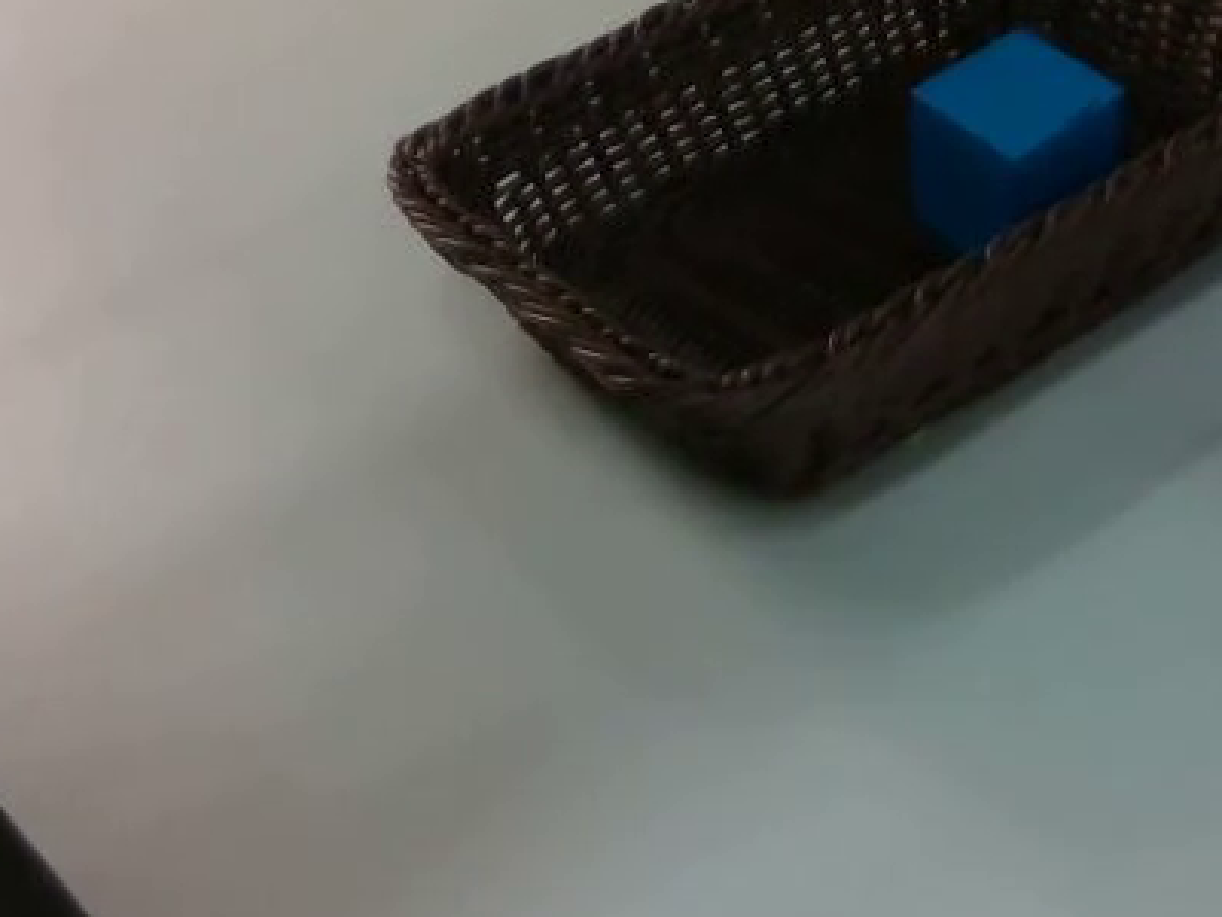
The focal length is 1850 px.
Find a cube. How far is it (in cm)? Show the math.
Position in the image: (1016, 132)
Endpoints: (912, 189), (1104, 76)
Size in the image = √((1104 - 912)² + (189 - 76)²) = 223 px
Actual size ≈ 7.1 cm
Depth = focal length · actual size / size in the image = 1850 · 7.1 / 223 = 58.9 cm
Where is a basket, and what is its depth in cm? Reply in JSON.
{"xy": [586, 330], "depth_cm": 52.1}
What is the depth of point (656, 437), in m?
0.59
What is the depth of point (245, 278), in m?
0.67
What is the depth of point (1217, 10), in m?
0.65
